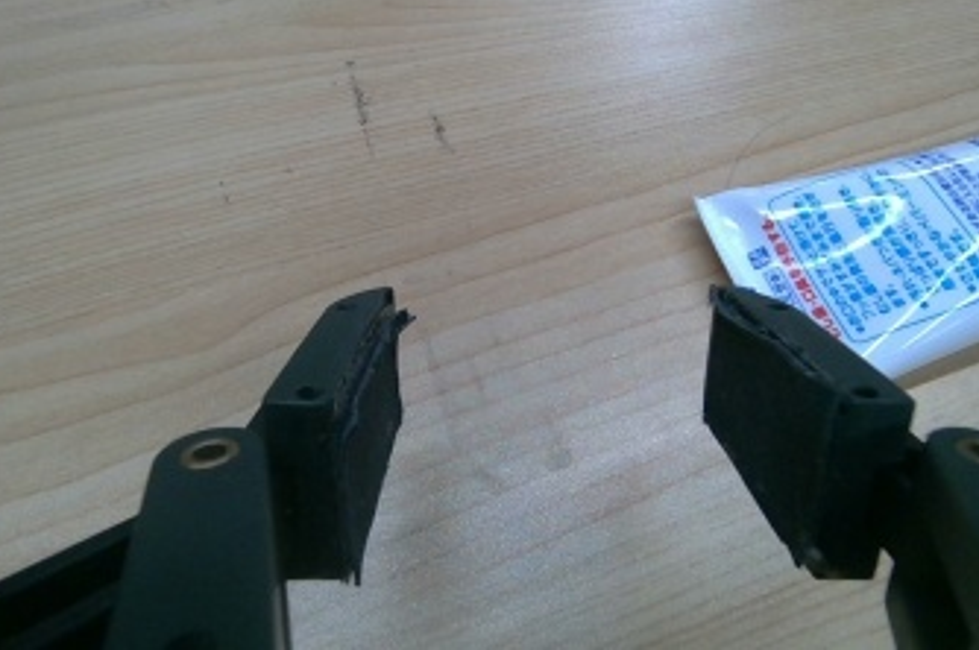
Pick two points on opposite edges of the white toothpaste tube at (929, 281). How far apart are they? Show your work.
Physical span: about 5.0 cm
Opposite edges: (902, 158), (946, 355)
Span in pixels = sqrt((946 - 902)^2 + (355 - 158)^2) = 202 px
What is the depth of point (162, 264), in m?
0.17
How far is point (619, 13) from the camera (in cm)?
21.5
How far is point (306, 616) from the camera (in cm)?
12.6
